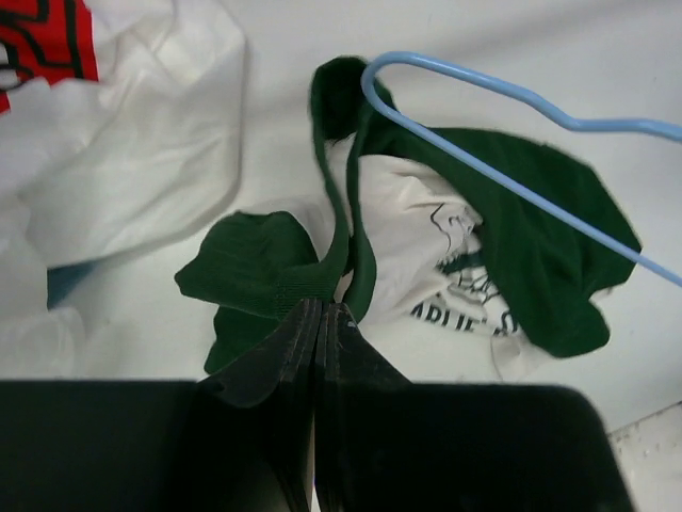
Q1. Which is farther from the spot the photo was taken from, the spot at pixel (353,414) or the spot at pixel (87,90)?
A1. the spot at pixel (87,90)

Q2. Which is farther from the spot the photo was taken from, the spot at pixel (420,121) or the spot at pixel (59,332)?
A2. the spot at pixel (420,121)

Q3. What is the Euclidean distance between the spot at pixel (97,140) and the spot at pixel (420,121)?
A3. approx 29.6 centimeters

Q4. Checking: how far is the spot at pixel (200,48) from my camera right now?
A4. About 37.0 centimeters from the camera.

Q5. What's the range from the camera to the spot at pixel (97,140)?
A5. Looks like 33.0 centimeters.

Q6. Depth reading at the spot at pixel (470,271)?
A6. The depth is 37.3 centimeters.

